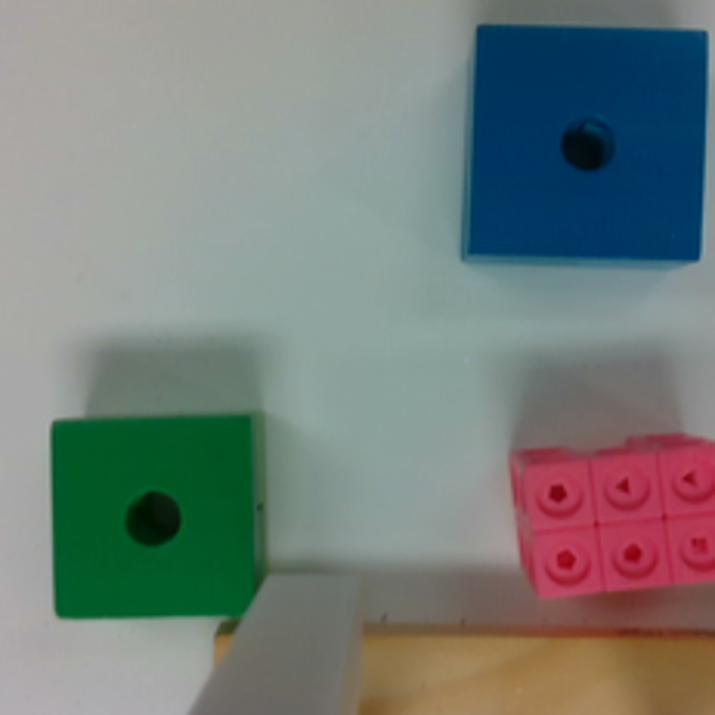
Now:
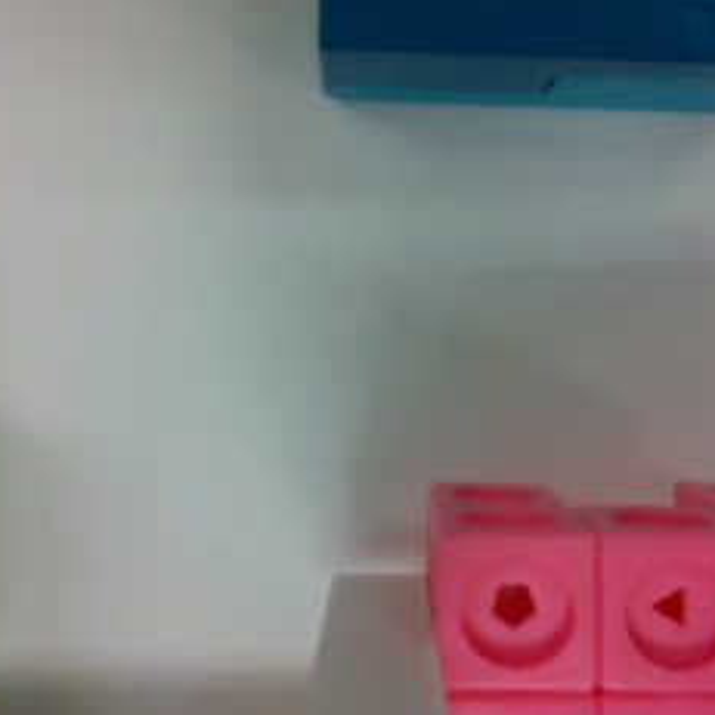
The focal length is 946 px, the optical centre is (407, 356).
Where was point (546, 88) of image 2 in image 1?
[579, 265]
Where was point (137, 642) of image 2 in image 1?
[361, 544]
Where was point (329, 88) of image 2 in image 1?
[466, 260]
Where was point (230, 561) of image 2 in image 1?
[410, 503]
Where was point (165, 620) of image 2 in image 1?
[376, 533]
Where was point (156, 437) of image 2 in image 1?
[372, 438]
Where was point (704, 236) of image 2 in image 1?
[659, 334]
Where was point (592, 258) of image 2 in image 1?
[600, 345]
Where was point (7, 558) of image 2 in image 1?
[296, 500]
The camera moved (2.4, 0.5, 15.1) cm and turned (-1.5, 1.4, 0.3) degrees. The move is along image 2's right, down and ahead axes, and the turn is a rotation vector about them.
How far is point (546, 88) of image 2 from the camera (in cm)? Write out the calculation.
In image 1: (579, 265)
Lens distortion: small
Corrected for the turn = (579, 265) rotated by (1.5, -1.4, -0.3) degrees = (555, 240)
Parallax in y = 240 - 88 = 152 px
Pixels from centre = 240 - 356 = -116 px
Depth = (focal length · move down - pixels from centre · move ahead) / parallax = (946 · 0.5 - (-116) · 15.1) / 152 = (473 - (-1751.6)) / 152 = 2224.6 / 152 = 14.6 cm
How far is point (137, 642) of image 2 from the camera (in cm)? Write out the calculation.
In image 1: (361, 544)
Lens distortion: small
Corrected for the turn = (361, 544) rotated by (1.5, -1.4, -0.3) degrees = (339, 519)
Parallax in x = 339 - 137 = 202 px
Pixels from centre = 339 - 407 = -68 px
Depth = (focal length · move right - pixels from centre · move ahead) / parallax = (946 · 2.4 - (-68) · 15.1) / 202 = (2270.4 - (-1026.8)) / 202 = 3297.2 / 202 = 16.3 cm
